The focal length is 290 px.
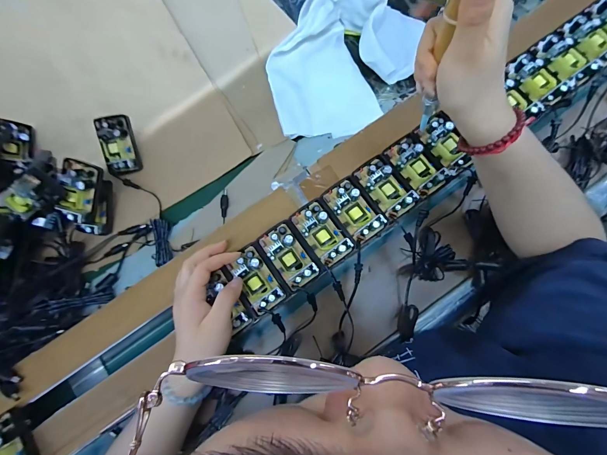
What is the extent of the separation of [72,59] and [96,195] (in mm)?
284

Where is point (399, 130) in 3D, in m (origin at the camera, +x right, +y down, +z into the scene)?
(0.125, -0.127, 0.382)

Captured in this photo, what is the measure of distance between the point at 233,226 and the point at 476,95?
290 mm

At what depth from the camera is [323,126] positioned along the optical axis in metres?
0.444

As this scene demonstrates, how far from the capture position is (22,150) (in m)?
0.440

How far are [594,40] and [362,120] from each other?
1.003 feet

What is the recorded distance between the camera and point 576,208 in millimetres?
290

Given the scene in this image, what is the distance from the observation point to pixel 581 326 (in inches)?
8.52

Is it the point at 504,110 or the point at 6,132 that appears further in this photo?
the point at 6,132

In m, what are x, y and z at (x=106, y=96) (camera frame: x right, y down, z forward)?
(-0.323, -0.216, 0.481)

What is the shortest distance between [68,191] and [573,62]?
66.7 centimetres

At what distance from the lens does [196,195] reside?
439mm

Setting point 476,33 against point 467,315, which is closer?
point 476,33

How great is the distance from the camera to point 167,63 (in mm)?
486

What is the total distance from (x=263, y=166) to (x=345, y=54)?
21.0 cm

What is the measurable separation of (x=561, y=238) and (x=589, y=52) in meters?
0.278

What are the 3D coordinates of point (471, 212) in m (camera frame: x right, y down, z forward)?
(0.228, -0.021, 0.396)

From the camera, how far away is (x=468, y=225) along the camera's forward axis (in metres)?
0.400

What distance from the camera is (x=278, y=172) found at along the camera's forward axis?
0.435 metres

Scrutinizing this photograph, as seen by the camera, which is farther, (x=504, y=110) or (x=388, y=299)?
(x=388, y=299)

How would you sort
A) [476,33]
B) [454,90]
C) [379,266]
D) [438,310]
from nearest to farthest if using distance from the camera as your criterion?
[476,33], [454,90], [438,310], [379,266]

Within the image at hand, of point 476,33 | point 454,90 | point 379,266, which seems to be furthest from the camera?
point 379,266

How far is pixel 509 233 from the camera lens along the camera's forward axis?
0.332 m
